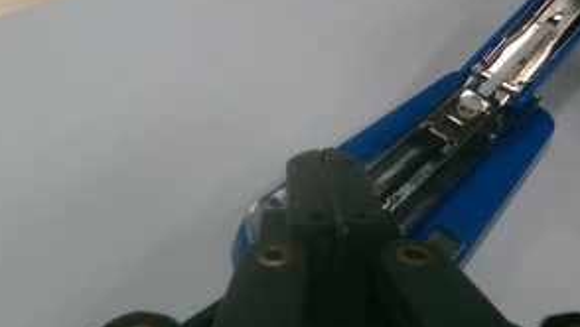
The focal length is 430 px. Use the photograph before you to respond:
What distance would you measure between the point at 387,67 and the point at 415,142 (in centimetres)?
8.1

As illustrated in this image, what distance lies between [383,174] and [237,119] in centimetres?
8.3

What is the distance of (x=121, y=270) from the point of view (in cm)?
13.1

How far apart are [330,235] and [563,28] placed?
151 mm

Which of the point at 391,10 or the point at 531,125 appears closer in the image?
the point at 531,125

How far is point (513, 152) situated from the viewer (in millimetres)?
158

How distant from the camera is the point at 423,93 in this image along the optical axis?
0.576 feet

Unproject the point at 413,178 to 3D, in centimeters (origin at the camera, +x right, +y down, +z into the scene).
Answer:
(3.2, 0.4, 11.4)

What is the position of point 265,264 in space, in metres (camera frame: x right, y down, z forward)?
(-0.004, 0.017, 0.071)

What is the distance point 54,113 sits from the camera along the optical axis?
174 mm

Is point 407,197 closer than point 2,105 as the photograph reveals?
Yes

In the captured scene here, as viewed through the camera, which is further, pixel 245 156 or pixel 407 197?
pixel 245 156

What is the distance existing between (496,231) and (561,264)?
21 mm

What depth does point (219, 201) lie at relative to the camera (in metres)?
0.15

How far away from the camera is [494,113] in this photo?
14.4cm

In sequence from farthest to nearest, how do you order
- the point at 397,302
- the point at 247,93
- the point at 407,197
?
the point at 247,93 → the point at 407,197 → the point at 397,302

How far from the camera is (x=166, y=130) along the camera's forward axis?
0.17 metres

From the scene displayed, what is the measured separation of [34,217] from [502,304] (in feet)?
0.50

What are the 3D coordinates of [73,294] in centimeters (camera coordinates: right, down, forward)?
(-6.4, 3.9, 12.5)

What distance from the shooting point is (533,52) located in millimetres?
163

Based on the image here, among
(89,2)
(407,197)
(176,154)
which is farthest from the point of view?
(89,2)

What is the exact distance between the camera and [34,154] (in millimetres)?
159

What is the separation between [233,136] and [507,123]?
101 mm
